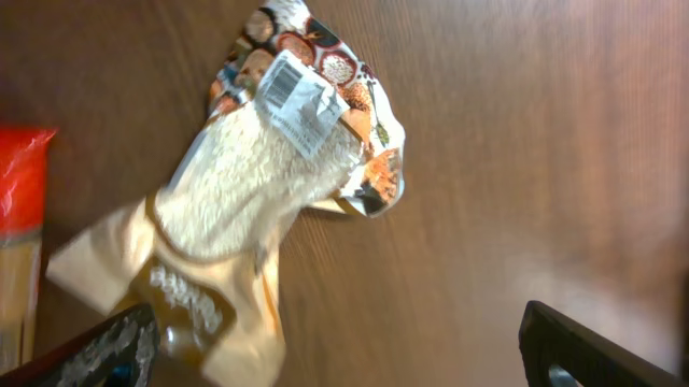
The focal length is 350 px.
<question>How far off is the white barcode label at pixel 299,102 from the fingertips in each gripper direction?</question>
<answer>2.3 centimetres left, 3.7 centimetres up and 12.0 centimetres forward, relative to the hand.</answer>
